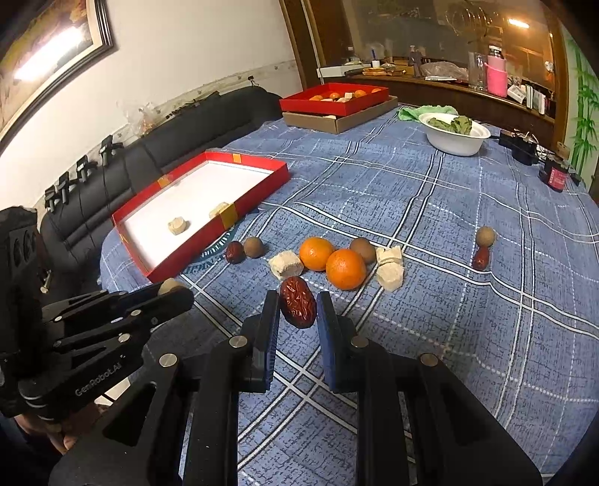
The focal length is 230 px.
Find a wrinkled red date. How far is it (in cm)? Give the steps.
Pixel: (298, 304)
Endpoints: (296, 276), (299, 328)
Apparent size = sqrt((299 - 296)**2 + (328 - 276)**2) = 52 px
Actual size ~ 2.9 cm
Distance from the camera = focal length * actual size / apparent size = 230 * 2.9 / 52 = 12.8 cm
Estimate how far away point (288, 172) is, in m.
0.38
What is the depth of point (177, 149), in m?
1.10
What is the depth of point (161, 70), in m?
0.94
